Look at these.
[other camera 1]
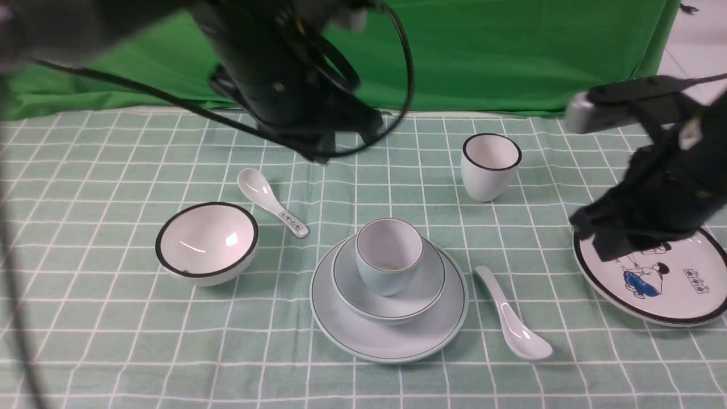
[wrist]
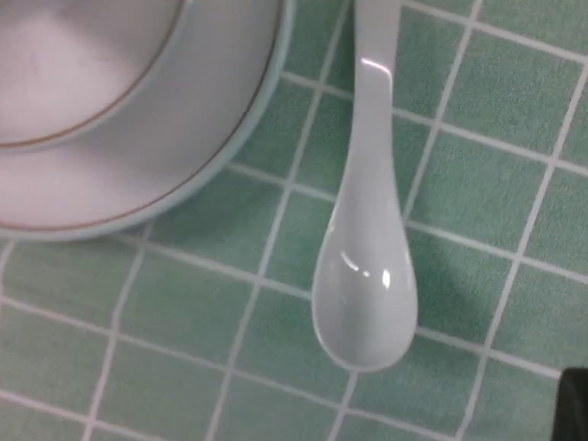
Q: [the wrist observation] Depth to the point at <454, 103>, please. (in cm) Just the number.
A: 26.8
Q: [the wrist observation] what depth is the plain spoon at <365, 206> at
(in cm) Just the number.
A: 26.5
